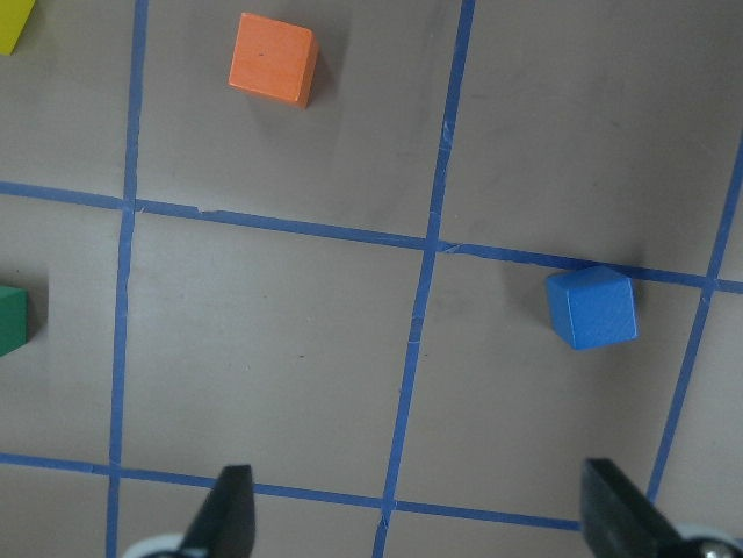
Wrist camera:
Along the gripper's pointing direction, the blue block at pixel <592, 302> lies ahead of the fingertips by 24.5 cm.
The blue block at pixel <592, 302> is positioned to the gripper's right.
